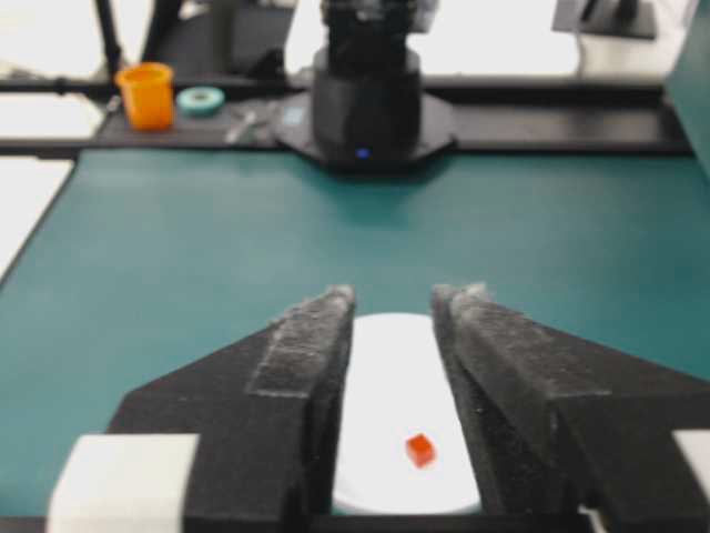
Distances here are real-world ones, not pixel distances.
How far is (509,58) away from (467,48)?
6.8 centimetres

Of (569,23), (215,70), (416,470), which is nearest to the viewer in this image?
(416,470)

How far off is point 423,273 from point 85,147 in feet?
1.351

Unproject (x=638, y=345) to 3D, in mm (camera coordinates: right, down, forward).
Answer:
(220, 53, 550)

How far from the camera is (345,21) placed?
67.5cm

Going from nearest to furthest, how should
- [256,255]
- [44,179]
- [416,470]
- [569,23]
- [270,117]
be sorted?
[416,470] < [256,255] < [44,179] < [270,117] < [569,23]

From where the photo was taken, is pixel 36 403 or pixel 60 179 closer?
pixel 36 403

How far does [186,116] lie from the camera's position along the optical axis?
0.851m

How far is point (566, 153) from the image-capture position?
0.796 meters

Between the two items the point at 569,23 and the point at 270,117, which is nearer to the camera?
the point at 270,117

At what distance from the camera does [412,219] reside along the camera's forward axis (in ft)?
2.253

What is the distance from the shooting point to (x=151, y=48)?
1.509m

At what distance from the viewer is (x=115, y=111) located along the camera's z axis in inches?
33.96

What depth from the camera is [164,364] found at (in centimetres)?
52.9

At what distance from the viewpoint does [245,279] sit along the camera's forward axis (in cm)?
61.1

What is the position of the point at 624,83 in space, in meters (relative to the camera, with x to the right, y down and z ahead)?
(0.344, -0.242, 0.904)

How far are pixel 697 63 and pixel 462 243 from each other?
1.161 ft

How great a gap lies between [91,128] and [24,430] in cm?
46.7

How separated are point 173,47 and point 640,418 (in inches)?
62.11

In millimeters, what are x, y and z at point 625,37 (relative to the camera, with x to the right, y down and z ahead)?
(435, -380, 1141)

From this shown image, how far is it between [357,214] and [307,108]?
0.196m

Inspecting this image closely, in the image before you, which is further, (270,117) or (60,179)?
(270,117)

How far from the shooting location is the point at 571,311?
58.2 centimetres
